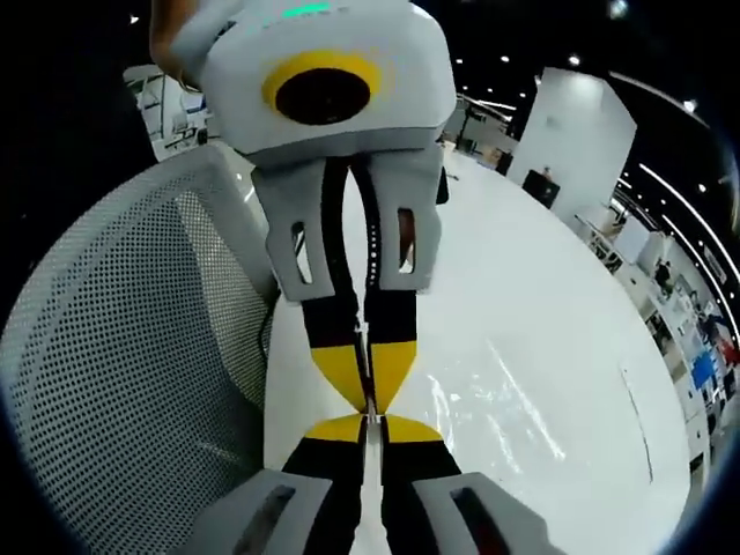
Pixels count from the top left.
How far are the surface at 402,249 and the surface at 493,473 from each other? 202 millimeters
Depth-wise, the surface at 305,127 or the surface at 369,163: which comes first? the surface at 305,127
From this vantage point, how far off is the surface at 402,249? 97 millimeters
